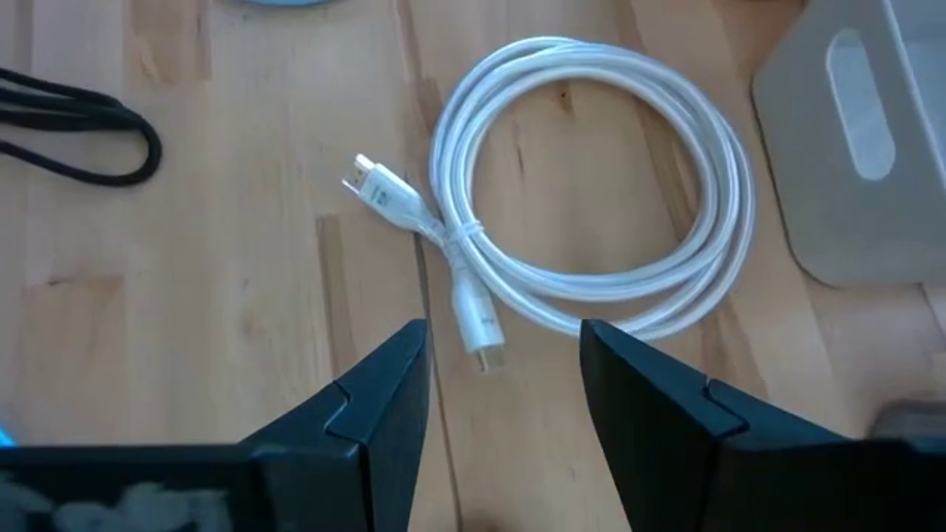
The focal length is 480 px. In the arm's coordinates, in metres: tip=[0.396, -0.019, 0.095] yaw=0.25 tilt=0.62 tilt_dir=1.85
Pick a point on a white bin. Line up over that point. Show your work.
White bin: at (849, 86)
Going straight down, the gripper lands at: (497, 366)
Offset right in the picture: about 0.136 m
Offset up in the picture: about 0.105 m
Picture right, in the arm's axes = (cos(yaw), sin(yaw)) = (cos(0.25), sin(0.25)) = (0.969, 0.247)
Picture up, in the arm's axes = (-sin(yaw), cos(yaw)) = (-0.247, 0.969)
Move = offset right * picture right + offset up * picture up = 0.136 * (0.969, 0.247) + 0.105 * (-0.247, 0.969) = (0.106, 0.135) m
New position = tip + move = (0.396, -0.019) + (0.106, 0.135) = (0.502, 0.116) m
Distance to move = sqrt(0.106^2 + 0.135^2) = 0.172 m
Lined up to begin with (within 0.02 m)? 0.172 >= 0.02, so no
